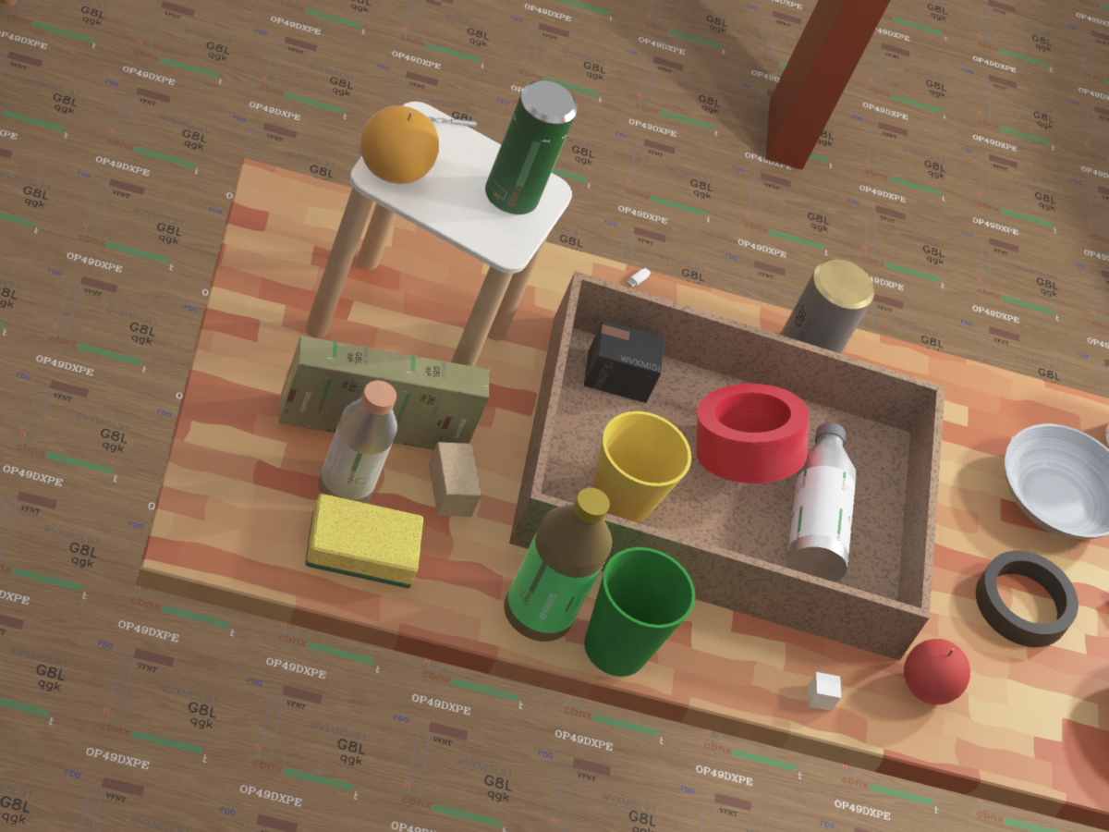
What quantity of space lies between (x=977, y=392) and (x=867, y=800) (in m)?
0.853

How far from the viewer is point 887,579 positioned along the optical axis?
2.738m

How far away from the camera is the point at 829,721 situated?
8.570 ft

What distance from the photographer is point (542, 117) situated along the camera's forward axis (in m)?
2.489

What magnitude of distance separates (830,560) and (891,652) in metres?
0.107

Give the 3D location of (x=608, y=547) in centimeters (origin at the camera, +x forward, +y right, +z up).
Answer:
(249.7, 4.9, -11.9)

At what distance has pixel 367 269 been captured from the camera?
2797 millimetres

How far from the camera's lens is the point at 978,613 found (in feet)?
9.016

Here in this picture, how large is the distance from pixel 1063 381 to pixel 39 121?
157.5 cm

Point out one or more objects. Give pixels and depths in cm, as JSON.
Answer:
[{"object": "bottle", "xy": [823, 507], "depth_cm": 269.4}]

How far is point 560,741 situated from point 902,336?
975 millimetres

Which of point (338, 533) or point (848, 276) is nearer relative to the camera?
point (338, 533)

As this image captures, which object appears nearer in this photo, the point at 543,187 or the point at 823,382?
the point at 543,187

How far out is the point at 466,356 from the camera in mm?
2648

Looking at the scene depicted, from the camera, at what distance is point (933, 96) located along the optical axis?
14.819 ft

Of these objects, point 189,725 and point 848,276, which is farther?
point 189,725

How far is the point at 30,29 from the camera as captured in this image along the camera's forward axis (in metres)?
4.030

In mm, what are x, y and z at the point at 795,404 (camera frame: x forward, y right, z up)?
(2743, 240, 12)
